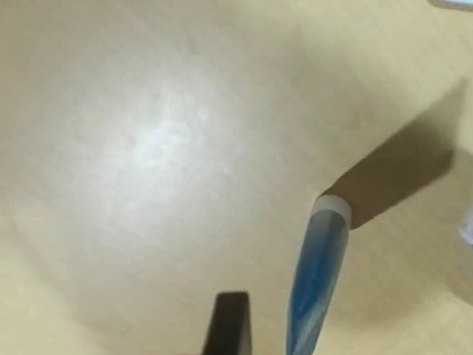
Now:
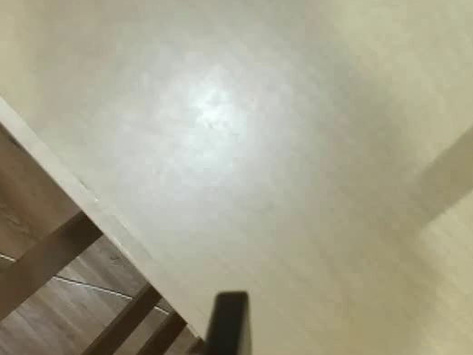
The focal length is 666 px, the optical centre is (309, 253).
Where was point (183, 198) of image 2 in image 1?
[51, 331]
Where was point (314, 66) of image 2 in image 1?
[130, 210]
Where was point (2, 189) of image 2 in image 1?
out of view
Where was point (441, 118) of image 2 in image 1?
[252, 239]
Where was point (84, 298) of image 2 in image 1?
hidden
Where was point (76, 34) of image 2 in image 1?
out of view
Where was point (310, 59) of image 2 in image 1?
[125, 205]
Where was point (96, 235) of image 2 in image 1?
hidden
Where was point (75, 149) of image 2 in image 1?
out of view
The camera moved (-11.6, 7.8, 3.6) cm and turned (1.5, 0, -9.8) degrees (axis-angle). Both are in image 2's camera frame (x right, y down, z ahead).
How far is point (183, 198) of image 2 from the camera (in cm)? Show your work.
In image 1: (51, 331)
Lens distortion: small
Corrected for the turn = (51, 331) rotated by (-1.5, 0, 9.8) degrees = (39, 303)
Parallax in x = 39 − 183 = -144 px
Pixels from centre = 39 − 309 = -270 px
Depth = (focal length × move right − pixels from centre × move ahead) / parallax = (666 × (-11.6) − (-270) × 3.6) / (-144) = (-7725.6 − (-972)) / (-144) = -6753.6 / (-144) = 46.9 cm
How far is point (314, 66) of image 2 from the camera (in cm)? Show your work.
In image 1: (130, 210)
Lens distortion: small
Corrected for the turn = (130, 210) rotated by (-1.5, 0, 9.8) degrees = (139, 198)
Parallax in x = 139 − 314 = -175 px
Pixels from centre = 139 − 309 = -170 px
Depth = (focal length × move right − pixels from centre × move ahead) / parallax = (666 × (-11.6) − (-170) × 3.6) / (-175) = (-7725.6 − (-612)) / (-175) = -7113.6 / (-175) = 40.6 cm
